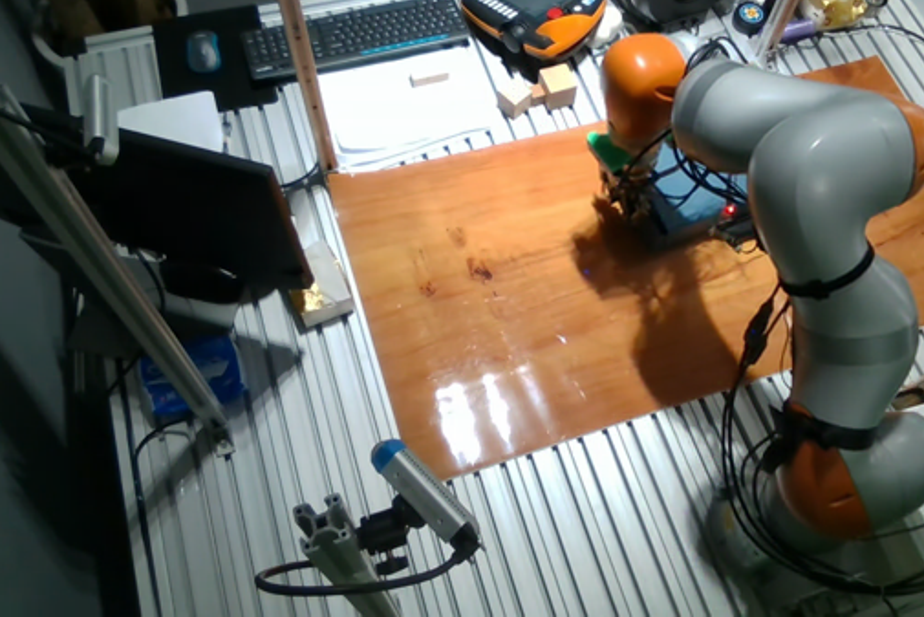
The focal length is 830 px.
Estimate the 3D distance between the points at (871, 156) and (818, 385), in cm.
26.8
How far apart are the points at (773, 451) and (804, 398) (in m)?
0.087
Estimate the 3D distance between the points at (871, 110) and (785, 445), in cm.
39.4
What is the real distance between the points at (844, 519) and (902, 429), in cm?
13.5
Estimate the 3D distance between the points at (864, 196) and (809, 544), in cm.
42.0
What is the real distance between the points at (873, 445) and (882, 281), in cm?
19.3
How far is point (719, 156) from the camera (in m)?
1.010
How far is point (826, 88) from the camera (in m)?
0.956
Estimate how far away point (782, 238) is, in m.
0.869
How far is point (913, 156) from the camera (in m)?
0.854
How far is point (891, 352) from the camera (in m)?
0.908
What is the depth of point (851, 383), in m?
0.922
